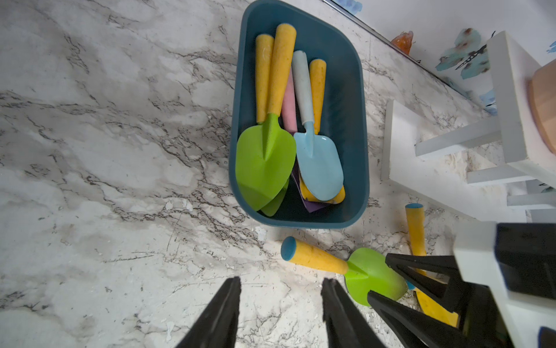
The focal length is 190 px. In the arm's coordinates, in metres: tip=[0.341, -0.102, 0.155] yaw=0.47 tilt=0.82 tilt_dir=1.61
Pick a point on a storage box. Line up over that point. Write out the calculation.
Storage box: at (339, 75)
Going straight down, the gripper lands at: (230, 256)
Gap right in the image ≈ 0.141 m
Gap up in the image ≈ 0.239 m
Image right, in the arm's axes = (cos(yaw), sin(yaw)) = (cos(0.47), sin(0.47)) = (0.892, 0.453)
Image up, in the arm's axes = (-sin(yaw), cos(yaw)) = (-0.453, 0.892)
Move = gap right × image right + gap up × image up = 0.141 × (0.892, 0.453) + 0.239 × (-0.453, 0.892) = (0.018, 0.277) m
New position = tip + move = (0.341, -0.102) + (0.018, 0.277) = (0.359, 0.175) m
Length of the move = √(0.018² + 0.277²) = 0.278 m
Lined up before the move (within 0.02 m)? 0.278 ≥ 0.02, so no
